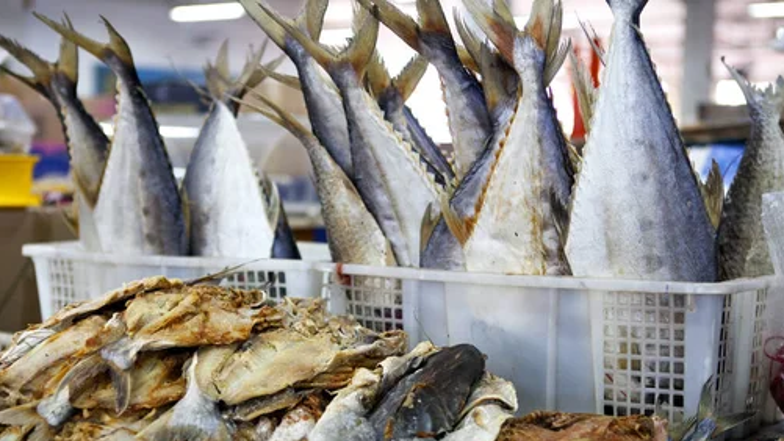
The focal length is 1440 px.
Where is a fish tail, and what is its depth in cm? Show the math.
Pixel: (93, 46)
Edges: (33, 13), (132, 58)
Size in the image = sqrt((132 - 33)^2 + (58 - 13)^2) = 109 px
True size: about 15.1 cm
Distance = focal length * true size / size in the image = 1440 * 15.1 / 109 = 199.5 cm
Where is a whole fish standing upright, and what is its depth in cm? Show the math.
Pixel: (132, 163)
Edges: (104, 19), (154, 254)
Size in the image = sqrt((154 - 104)^2 + (254 - 19)^2) = 240 px
True size: about 33.7 cm
Distance = focal length * true size / size in the image = 1440 * 33.7 / 240 = 202.2 cm
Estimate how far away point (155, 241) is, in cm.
201.5
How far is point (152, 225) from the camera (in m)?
2.01
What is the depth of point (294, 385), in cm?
150.0
